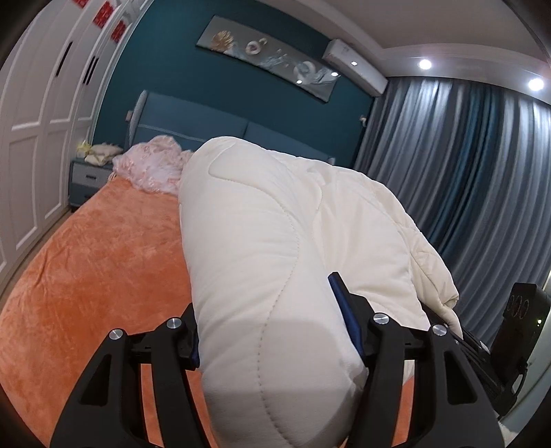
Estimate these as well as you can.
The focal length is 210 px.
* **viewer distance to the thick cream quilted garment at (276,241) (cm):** 10.1
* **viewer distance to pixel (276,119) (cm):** 182.6
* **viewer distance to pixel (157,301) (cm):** 42.7
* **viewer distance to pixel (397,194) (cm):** 170.5
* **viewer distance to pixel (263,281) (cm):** 8.3
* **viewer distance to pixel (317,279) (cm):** 9.4
